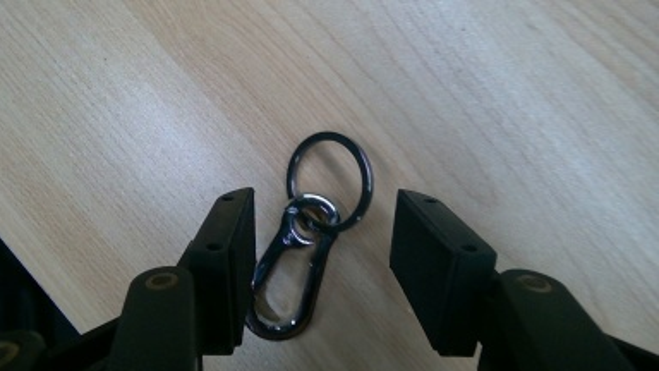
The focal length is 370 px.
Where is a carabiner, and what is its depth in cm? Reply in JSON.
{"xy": [289, 239], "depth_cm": 11.9}
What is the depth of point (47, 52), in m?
0.13
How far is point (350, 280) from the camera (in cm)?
11.8
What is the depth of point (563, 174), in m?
0.11
